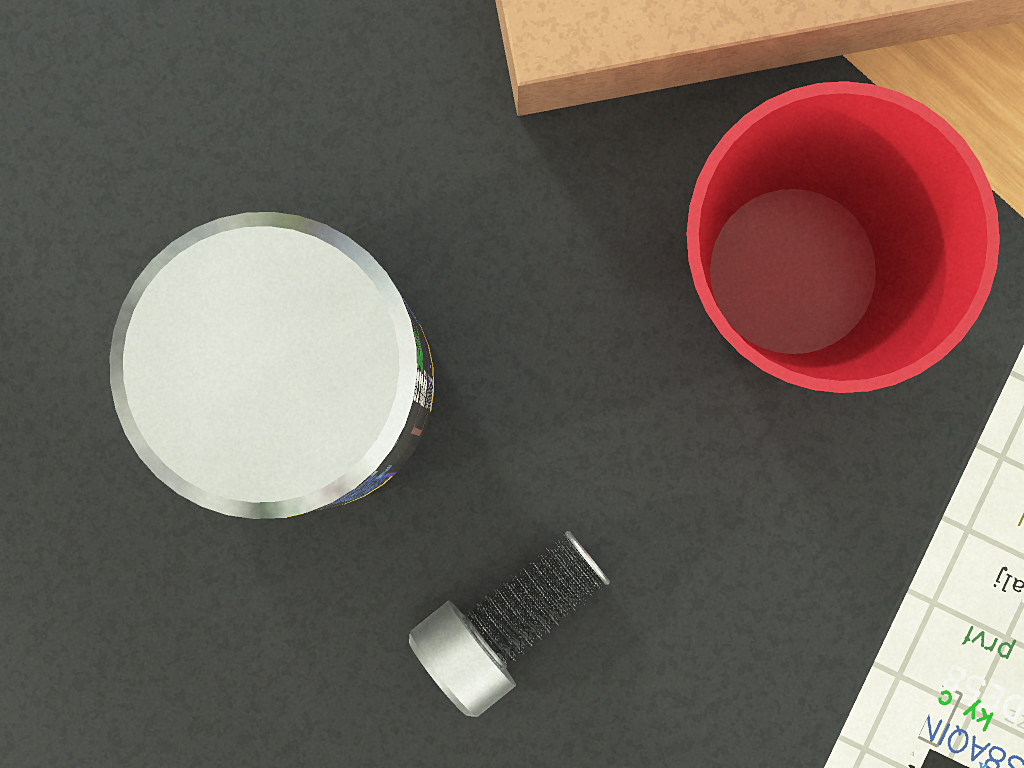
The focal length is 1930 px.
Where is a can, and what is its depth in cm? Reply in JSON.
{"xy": [269, 368], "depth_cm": 46.0}
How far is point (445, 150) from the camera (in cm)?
57.2
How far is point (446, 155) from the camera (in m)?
0.57
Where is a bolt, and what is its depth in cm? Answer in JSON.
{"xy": [494, 634], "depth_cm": 54.5}
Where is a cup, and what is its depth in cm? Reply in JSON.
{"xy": [843, 237], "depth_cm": 56.7}
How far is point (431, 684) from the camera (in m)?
0.57
